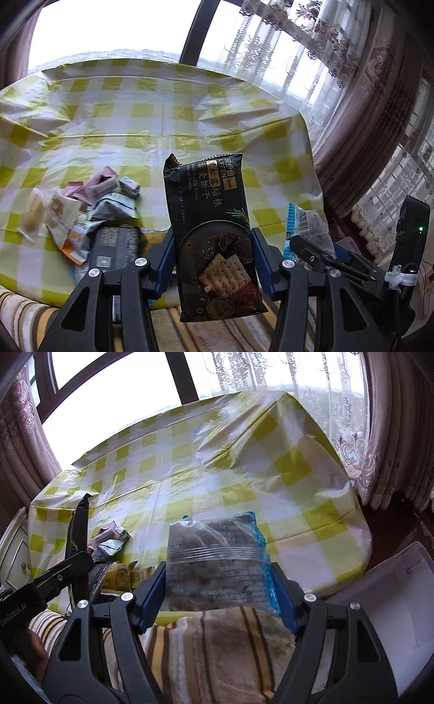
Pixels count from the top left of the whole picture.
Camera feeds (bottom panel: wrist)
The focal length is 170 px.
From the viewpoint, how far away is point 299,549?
0.625 ft

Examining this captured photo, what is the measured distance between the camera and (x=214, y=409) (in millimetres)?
454

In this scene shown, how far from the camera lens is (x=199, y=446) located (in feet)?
1.374

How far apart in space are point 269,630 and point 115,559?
0.262 m

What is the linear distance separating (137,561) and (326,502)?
0.304 meters

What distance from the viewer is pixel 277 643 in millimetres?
98

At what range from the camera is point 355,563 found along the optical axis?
151 millimetres

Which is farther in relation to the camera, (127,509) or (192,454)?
(192,454)

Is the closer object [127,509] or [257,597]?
[257,597]

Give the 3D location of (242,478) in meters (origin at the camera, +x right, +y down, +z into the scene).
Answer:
(0.044, -0.082, 0.311)

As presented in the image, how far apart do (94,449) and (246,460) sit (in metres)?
0.626

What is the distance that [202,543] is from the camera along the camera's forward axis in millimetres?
101

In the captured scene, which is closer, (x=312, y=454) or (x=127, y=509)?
(x=312, y=454)

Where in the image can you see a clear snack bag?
[214, 563]

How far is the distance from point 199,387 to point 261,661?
2.706 ft

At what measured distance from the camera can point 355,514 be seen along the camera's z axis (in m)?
0.178

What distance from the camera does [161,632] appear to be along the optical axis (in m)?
0.121

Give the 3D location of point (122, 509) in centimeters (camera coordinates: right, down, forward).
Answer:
(-24.0, -2.9, 36.3)
